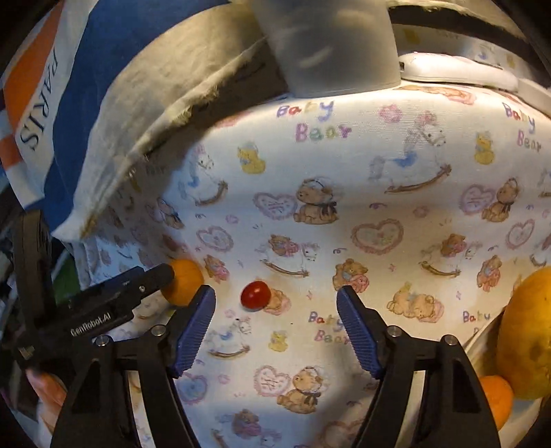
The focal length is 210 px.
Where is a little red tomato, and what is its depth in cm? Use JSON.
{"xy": [256, 295], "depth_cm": 17.5}
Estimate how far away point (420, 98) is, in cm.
6.8
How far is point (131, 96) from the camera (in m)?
0.08
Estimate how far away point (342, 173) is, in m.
0.10
